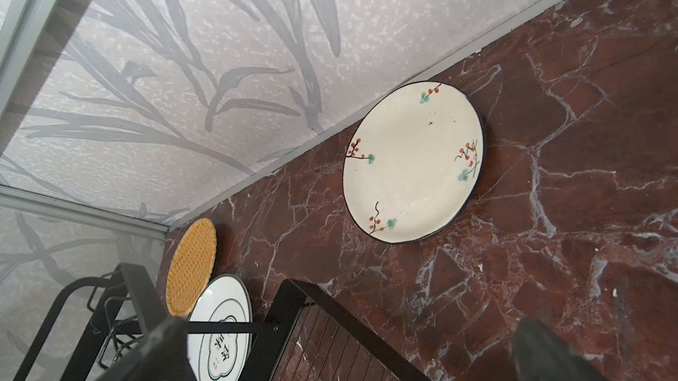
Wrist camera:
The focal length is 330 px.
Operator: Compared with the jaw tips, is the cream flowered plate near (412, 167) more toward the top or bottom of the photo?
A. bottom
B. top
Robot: B
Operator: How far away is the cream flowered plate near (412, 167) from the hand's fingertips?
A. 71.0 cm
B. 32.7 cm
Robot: B
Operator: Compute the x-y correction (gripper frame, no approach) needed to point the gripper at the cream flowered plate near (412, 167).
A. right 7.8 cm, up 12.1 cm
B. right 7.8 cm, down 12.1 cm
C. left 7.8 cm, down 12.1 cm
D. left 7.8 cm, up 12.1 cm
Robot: B
